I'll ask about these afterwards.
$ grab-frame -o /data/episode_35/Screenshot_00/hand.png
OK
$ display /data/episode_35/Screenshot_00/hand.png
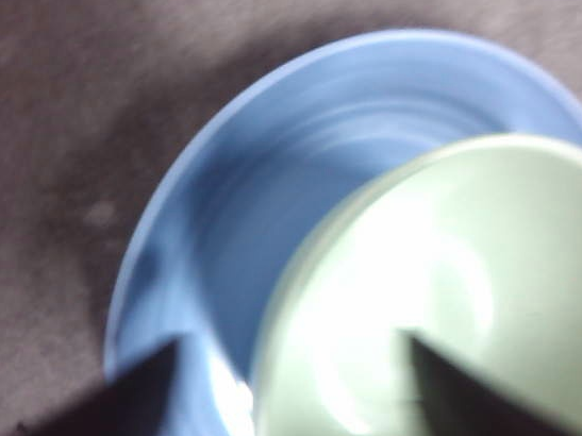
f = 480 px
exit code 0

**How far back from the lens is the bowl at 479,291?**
approx. 17.8 centimeters

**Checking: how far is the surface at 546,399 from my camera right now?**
approx. 17.3 centimeters

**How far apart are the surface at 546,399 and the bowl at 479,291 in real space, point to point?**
approx. 4.5 centimeters

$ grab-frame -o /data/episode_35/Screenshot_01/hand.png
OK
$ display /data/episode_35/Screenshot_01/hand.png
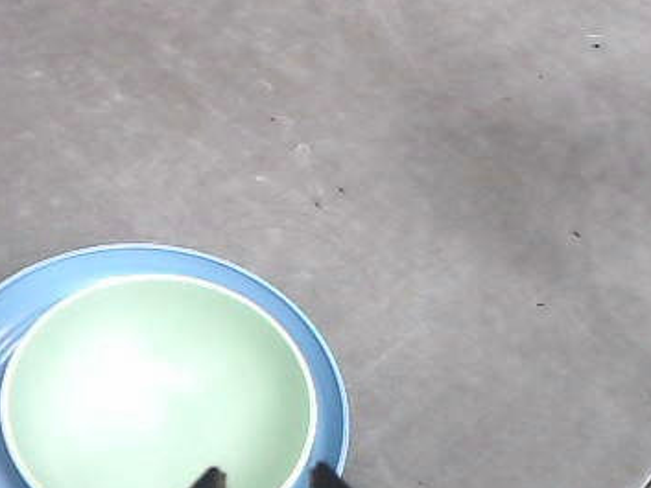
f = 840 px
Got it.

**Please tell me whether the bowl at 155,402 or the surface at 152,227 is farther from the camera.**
the surface at 152,227

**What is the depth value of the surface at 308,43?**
approx. 68.5 centimeters

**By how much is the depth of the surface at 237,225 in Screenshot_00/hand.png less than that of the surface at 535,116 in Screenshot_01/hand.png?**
52.0 centimeters

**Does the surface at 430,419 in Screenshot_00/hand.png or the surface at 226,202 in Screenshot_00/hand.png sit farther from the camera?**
the surface at 226,202 in Screenshot_00/hand.png

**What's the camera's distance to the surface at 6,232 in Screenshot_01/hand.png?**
approx. 48.0 centimeters

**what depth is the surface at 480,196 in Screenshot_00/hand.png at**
approx. 15.7 centimeters

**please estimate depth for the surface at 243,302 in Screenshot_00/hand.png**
approx. 16.3 centimeters

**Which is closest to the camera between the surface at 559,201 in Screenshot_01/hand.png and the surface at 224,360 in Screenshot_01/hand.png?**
the surface at 224,360 in Screenshot_01/hand.png

